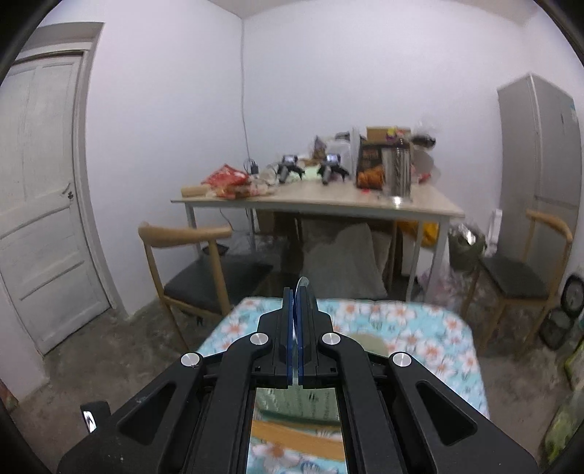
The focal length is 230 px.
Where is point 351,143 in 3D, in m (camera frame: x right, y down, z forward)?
(0.284, -0.517, 1.110)

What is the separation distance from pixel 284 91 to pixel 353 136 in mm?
1259

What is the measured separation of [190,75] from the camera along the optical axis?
4.432 ft

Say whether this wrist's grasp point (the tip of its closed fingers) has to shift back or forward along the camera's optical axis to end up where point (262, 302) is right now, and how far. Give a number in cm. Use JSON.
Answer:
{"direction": "forward", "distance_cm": 44.4}

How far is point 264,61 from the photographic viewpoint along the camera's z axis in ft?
5.888

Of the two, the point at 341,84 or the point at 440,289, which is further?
the point at 341,84

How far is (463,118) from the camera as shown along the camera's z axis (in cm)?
130.8

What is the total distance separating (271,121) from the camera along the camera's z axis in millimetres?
2020

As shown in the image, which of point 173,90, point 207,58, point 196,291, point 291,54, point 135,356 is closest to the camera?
point 196,291

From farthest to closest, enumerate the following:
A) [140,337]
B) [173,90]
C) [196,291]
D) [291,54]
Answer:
1. [291,54]
2. [173,90]
3. [140,337]
4. [196,291]

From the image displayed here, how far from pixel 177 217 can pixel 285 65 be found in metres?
1.772

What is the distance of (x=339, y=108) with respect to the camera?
1731mm

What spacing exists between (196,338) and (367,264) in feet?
3.532

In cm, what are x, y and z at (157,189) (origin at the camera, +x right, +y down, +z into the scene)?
(-100.8, -36.3, 134.6)

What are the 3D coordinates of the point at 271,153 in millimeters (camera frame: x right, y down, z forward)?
(-269, -872, 2136)

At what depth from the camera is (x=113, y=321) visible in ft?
3.587

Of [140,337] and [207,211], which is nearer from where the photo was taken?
[140,337]

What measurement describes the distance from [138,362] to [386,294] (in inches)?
59.30

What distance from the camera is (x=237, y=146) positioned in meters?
2.116

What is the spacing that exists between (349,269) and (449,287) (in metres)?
0.672

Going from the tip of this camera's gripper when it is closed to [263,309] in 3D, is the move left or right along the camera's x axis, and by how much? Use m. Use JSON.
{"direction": "left", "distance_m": 0.089}

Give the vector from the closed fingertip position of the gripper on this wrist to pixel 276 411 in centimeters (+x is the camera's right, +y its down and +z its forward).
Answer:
(-3.6, 23.4, 14.6)

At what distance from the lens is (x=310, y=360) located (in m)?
0.072

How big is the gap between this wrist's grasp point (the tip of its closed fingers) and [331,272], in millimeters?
1153

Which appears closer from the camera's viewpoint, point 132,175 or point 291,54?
point 132,175

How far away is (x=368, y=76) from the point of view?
151.8 cm

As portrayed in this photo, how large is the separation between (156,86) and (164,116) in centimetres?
26.0
